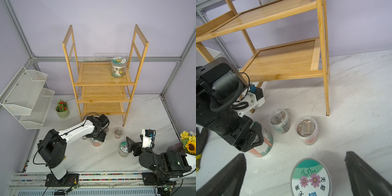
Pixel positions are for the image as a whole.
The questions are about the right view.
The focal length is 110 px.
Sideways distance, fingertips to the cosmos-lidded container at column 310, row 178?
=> 3.1cm right, approximately.
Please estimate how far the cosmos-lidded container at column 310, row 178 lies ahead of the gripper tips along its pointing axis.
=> About 6.9cm.
